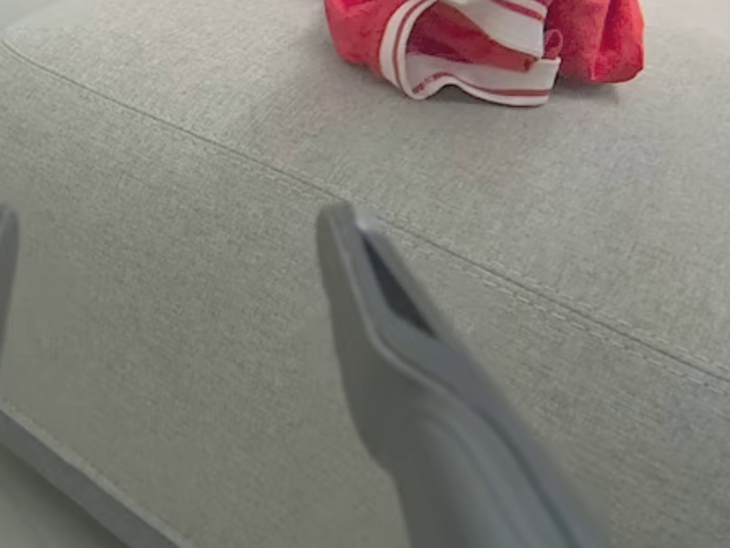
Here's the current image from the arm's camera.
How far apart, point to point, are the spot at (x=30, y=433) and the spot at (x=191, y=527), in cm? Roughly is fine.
Somewhere around 12 cm.
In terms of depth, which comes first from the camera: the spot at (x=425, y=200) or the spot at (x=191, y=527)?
The spot at (x=425, y=200) is in front.
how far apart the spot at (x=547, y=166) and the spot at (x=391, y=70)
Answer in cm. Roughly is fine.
Roughly 8 cm.
